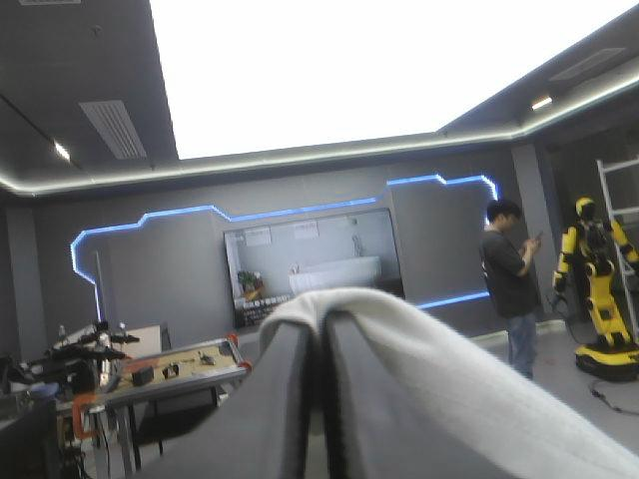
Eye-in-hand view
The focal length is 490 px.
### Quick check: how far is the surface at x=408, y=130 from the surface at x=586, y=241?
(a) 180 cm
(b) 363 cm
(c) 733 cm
(a) 180 cm

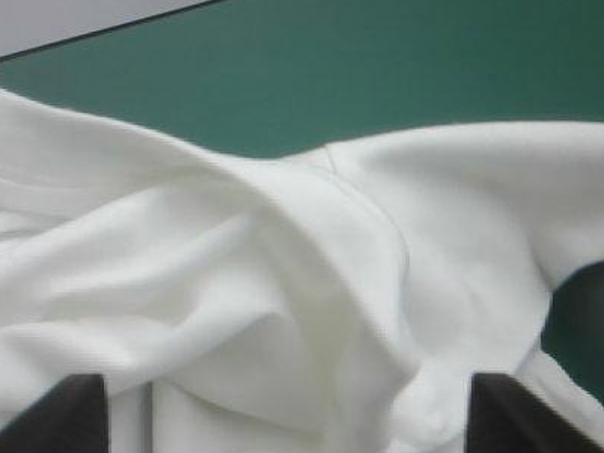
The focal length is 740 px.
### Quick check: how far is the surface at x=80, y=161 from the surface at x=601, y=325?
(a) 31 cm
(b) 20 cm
(b) 20 cm

